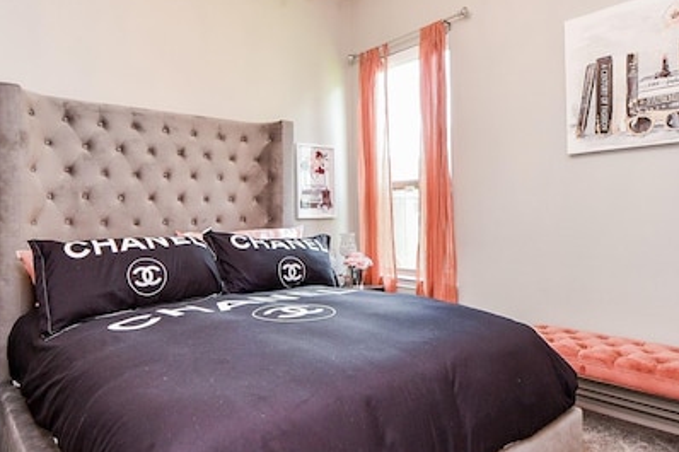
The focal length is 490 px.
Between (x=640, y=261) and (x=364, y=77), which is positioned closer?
(x=640, y=261)

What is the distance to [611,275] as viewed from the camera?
2738 millimetres

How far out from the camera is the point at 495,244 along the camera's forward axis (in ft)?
10.8

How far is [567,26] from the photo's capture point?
283 cm

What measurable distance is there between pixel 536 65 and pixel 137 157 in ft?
8.28

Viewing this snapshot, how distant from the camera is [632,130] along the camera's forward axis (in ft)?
8.56

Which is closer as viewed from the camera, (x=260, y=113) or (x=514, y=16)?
(x=514, y=16)

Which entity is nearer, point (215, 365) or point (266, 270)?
point (215, 365)

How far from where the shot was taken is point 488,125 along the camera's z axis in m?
3.28

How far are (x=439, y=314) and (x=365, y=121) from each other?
239cm

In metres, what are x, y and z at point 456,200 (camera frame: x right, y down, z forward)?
(0.82, -0.19, 3.47)

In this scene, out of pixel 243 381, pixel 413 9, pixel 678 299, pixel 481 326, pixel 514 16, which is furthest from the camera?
pixel 413 9

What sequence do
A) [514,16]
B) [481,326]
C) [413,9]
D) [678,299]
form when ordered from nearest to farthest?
[481,326], [678,299], [514,16], [413,9]

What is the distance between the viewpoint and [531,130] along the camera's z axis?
10.0 ft

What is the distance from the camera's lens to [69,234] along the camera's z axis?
8.93ft

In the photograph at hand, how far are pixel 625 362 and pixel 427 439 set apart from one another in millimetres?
1377

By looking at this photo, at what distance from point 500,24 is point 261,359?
2738 millimetres

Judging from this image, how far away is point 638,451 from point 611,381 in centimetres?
35

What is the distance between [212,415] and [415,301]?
1.33 metres

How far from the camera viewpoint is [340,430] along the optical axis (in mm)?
1202

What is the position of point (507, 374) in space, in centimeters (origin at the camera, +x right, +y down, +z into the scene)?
(57, 50, 169)

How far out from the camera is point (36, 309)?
90.1 inches

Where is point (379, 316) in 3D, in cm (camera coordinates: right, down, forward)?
(16, 35, 196)
